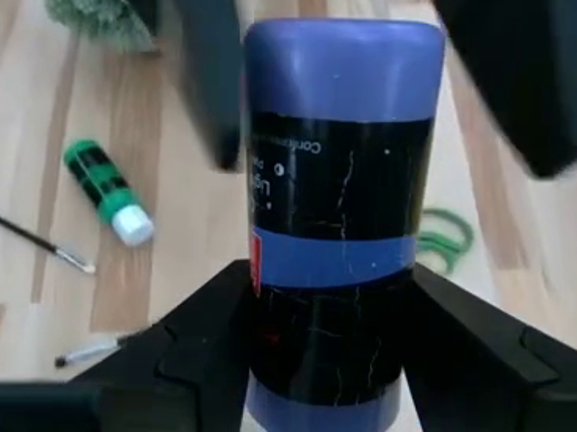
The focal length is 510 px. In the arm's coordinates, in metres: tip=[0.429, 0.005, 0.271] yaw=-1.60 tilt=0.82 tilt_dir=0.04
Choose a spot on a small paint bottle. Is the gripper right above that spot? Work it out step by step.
Small paint bottle: pixel (97, 176)
Spot straight below the gripper: (326, 280)
Gap right in the picture ≈ -0.174 m
Gap up in the picture ≈ 0.162 m
Picture right, in the arm's axes = (cos(yaw), sin(yaw)) = (cos(-1.60), sin(-1.60)) = (-0.029, -1.000)
Picture up, in the arm's axes = (-sin(yaw), cos(yaw)) = (1.000, -0.029)
Move = gap right · picture right + gap up · picture up = -0.174 · (-0.029, -1.000) + 0.162 · (1.000, -0.029) = (0.167, 0.169) m
New position = tip + move = (0.429, 0.005) + (0.167, 0.169) = (0.596, 0.174) m
Length of the move = √(0.167² + 0.169²) = 0.238 m
Lined up (within 0.02 m)? 0.238 ≥ 0.02, so no
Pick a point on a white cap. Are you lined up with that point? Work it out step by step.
White cap: pixel (132, 223)
Spot straight below the gripper: (326, 280)
Gap right in the picture ≈ -0.141 m
Gap up in the picture ≈ 0.121 m
Picture right, in the arm's axes = (cos(yaw), sin(yaw)) = (cos(-1.60), sin(-1.60)) = (-0.029, -1.000)
Picture up, in the arm's axes = (-sin(yaw), cos(yaw)) = (1.000, -0.029)
Move = gap right · picture right + gap up · picture up = -0.141 · (-0.029, -1.000) + 0.121 · (1.000, -0.029) = (0.125, 0.137) m
New position = tip + move = (0.429, 0.005) + (0.125, 0.137) = (0.554, 0.142) m
Length of the move = √(0.125² + 0.137²) = 0.185 m
Lined up (within 0.02 m)? 0.185 ≥ 0.02, so no
